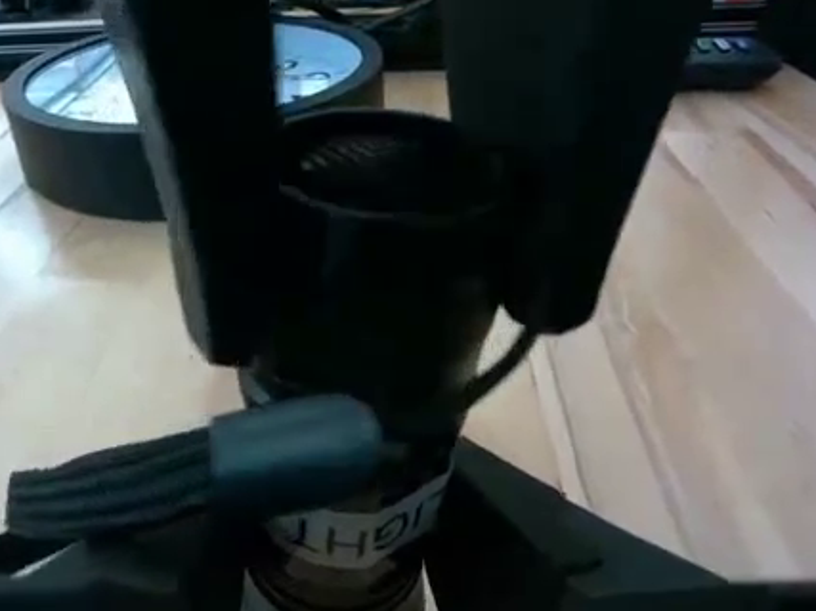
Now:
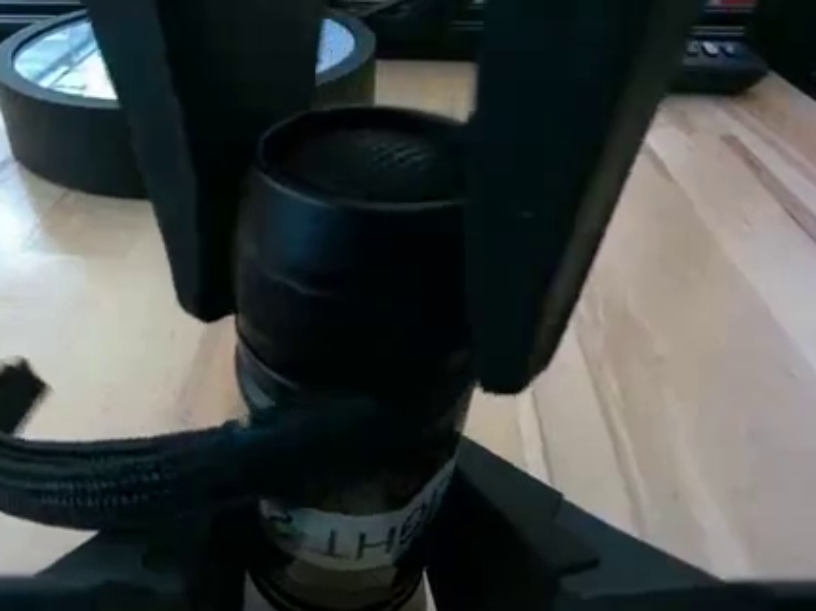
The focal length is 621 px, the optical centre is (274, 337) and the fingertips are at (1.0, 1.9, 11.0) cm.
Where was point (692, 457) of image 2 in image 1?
[727, 457]
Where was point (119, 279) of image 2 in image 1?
[138, 304]
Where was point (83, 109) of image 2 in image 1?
[92, 134]
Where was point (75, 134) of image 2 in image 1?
[88, 159]
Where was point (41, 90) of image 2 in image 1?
[52, 118]
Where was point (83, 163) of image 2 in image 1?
[97, 187]
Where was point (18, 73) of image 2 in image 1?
[29, 102]
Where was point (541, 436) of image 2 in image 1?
[572, 441]
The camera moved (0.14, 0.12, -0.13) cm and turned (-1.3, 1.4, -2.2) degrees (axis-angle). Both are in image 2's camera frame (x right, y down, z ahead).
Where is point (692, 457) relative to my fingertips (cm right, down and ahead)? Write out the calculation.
Same point in image 1: (727, 457)
Lens distortion: small
With the camera's turn undone = (727, 457) rotated by (1.3, -1.4, 2.2) degrees = (698, 457)
Parallax in x = 698 − 692 = 6 px, too small to triangulate
Estimated depth ≈ 16.0 cm
Right of the camera = (x − centre x) × depth ÷ focal length = (692 − 274) × 16.0 ÷ 621 = 10.8 cm
Down from the camera = (y − centre y) × depth ÷ focal length = (457 − 337) × 16.0 ÷ 621 = 3.1 cm
From the fingertips = (right, down, depth) − fingertips = (10.8, 3.1, 16.0) − (1.0, 1.9, 11.0) = (9.8, 1.2, 5.0) cm
Would closing now pinch that exact spot? no
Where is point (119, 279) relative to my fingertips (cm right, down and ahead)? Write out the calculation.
Same point in image 1: (138, 304)
Lens distortion: small
With the camera's turn undone = (138, 304) rotated by (1.3, -1.4, 2.2) degrees = (123, 284)
Parallax in y = 284 − 279 = 5 px, too small to triangulate
Estimated depth ≈ 22.4 cm
Right of the camera = (x − centre x) × depth ÷ focal length = (119 − 274) × 22.4 ÷ 621 = -5.6 cm
Down from the camera = (y − centre y) × depth ÷ focal length = (279 − 337) × 22.4 ÷ 621 = -2.1 cm
From the fingertips = (right, down, depth) − fingertips = (-5.6, -2.1, 22.4) − (1.0, 1.9, 11.0) = (-6.6, -4.0, 11.4) cm
Would closing now pinch that exact spot? no
